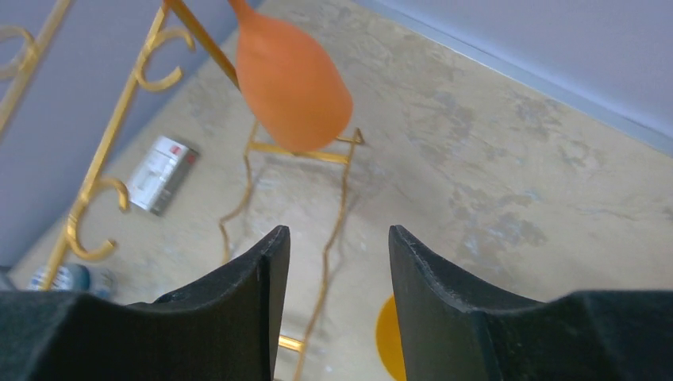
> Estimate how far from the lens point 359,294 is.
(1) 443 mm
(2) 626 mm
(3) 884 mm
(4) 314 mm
1
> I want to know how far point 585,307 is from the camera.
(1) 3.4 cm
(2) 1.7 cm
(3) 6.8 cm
1
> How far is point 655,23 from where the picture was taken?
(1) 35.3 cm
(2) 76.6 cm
1
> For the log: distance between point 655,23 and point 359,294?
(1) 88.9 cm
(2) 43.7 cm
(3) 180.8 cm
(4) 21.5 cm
2
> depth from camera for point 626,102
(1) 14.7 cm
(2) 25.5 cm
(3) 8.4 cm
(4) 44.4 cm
4
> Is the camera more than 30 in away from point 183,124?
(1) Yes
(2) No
2
